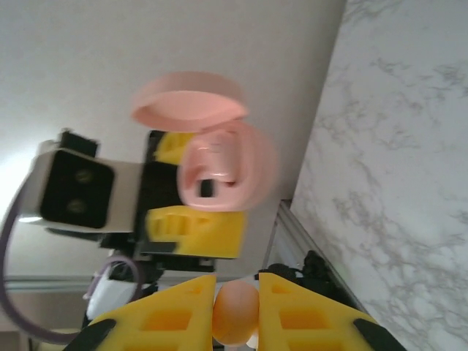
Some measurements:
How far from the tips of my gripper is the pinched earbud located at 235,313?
About 0.5in
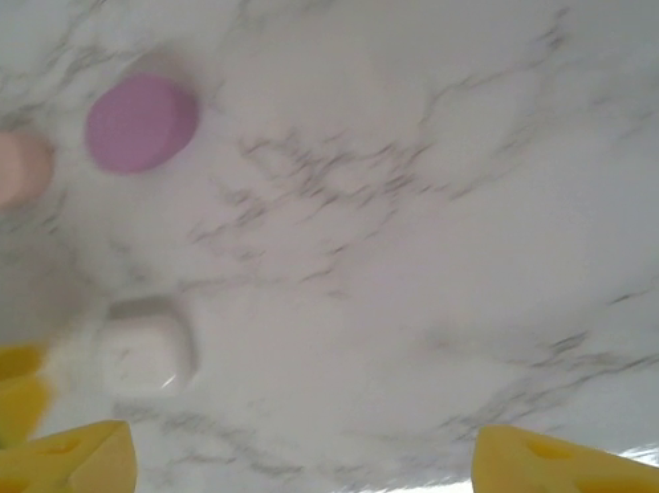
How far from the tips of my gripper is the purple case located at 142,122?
About 7.8in
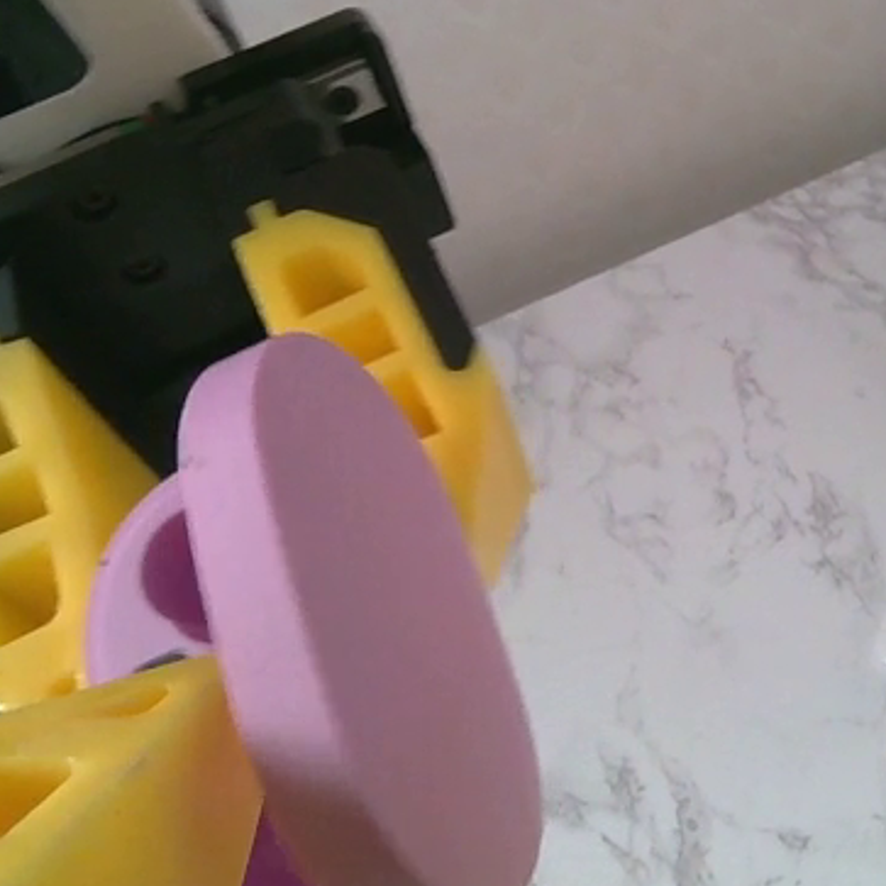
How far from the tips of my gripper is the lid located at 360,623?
About 1.0in
